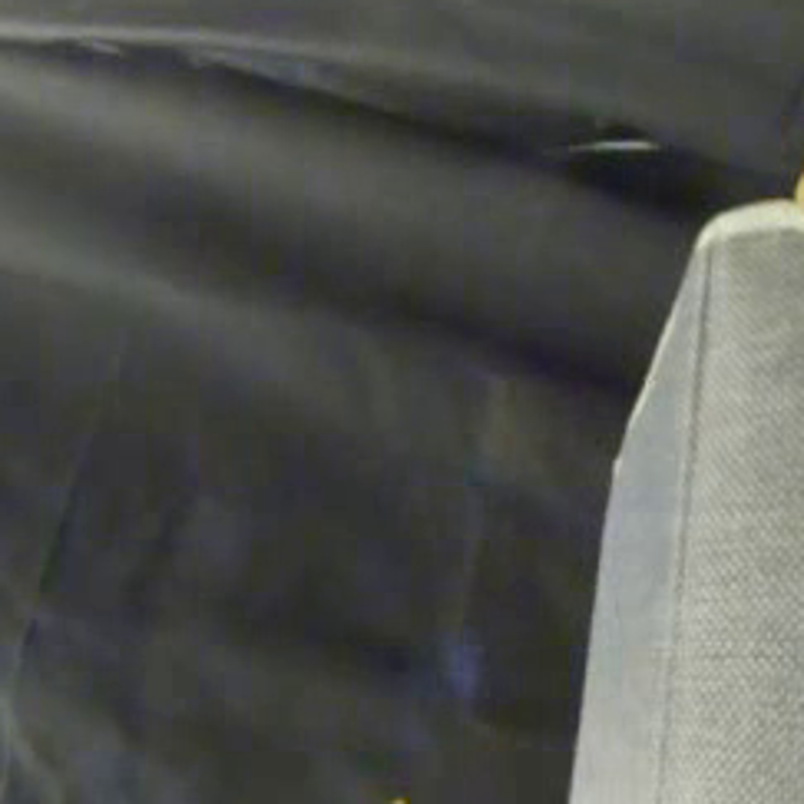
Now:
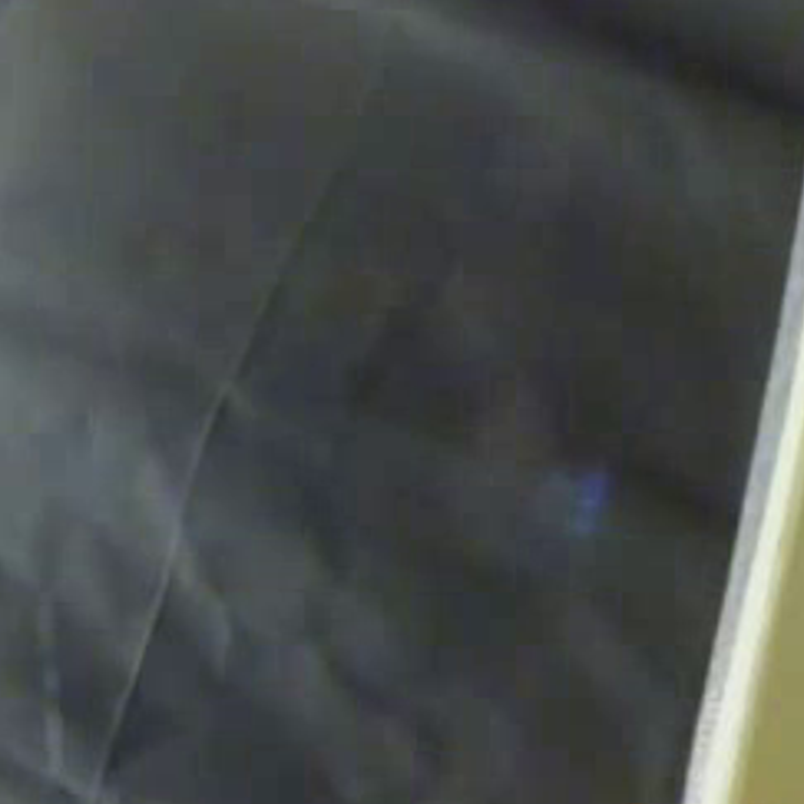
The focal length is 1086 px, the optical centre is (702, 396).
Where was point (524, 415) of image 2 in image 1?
[265, 609]
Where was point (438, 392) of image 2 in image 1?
[196, 596]
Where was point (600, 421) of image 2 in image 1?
[329, 610]
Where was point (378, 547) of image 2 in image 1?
[167, 725]
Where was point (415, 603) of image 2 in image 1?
[201, 768]
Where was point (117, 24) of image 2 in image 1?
out of view
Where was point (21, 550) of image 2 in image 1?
out of view
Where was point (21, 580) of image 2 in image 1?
out of view
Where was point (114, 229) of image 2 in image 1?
out of view
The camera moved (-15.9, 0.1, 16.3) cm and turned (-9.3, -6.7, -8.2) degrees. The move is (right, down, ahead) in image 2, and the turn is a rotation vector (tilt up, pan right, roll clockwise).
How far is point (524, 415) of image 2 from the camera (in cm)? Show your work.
In image 1: (265, 609)
Lens distortion: too large to triangulate
Estimated depth ~ 75.6 cm
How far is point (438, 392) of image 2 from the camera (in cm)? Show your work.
In image 1: (196, 596)
Lens distortion: too large to triangulate
Estimated depth ~ 75.5 cm
